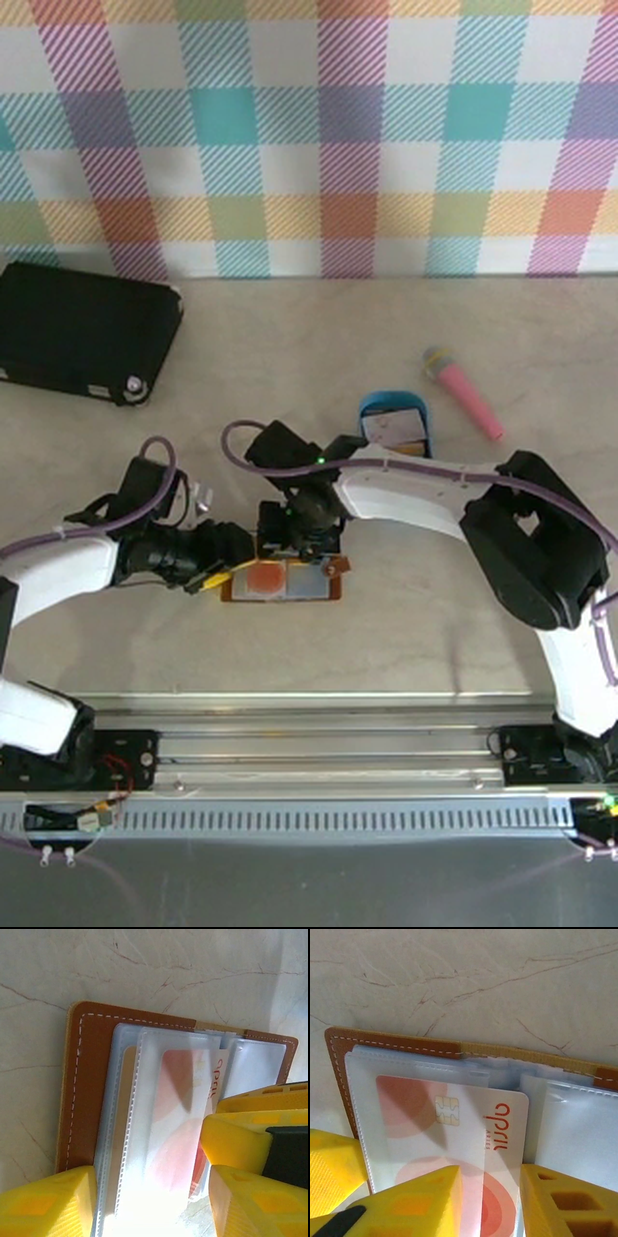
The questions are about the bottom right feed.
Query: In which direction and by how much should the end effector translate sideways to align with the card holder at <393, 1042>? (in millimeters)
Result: Left by 36 millimeters.
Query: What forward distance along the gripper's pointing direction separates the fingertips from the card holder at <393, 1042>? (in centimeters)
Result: 2 centimeters.
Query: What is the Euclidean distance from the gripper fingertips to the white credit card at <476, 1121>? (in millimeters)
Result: 23 millimeters.
